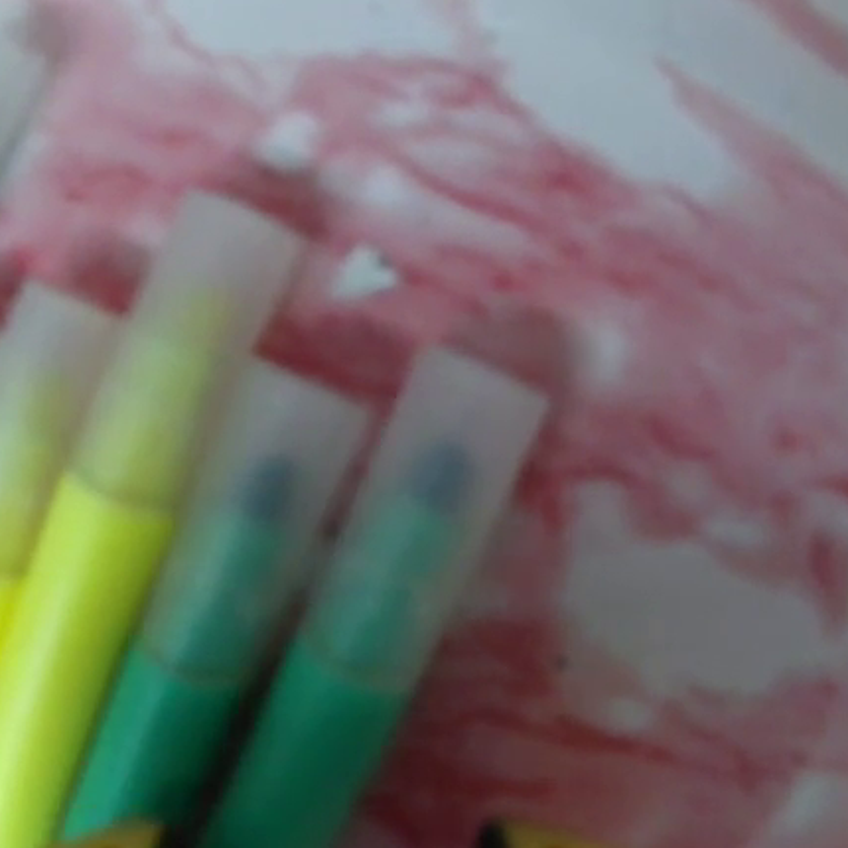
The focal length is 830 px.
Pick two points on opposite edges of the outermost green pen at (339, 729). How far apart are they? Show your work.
Real size ≈ 1.5 cm
Opposite edges: (267, 696), (383, 750)
Size in pixels = √((383 - 267)² + (750 - 696)²) = 128 px
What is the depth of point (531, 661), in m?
0.10
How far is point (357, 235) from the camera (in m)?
0.10
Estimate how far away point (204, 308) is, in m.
0.09
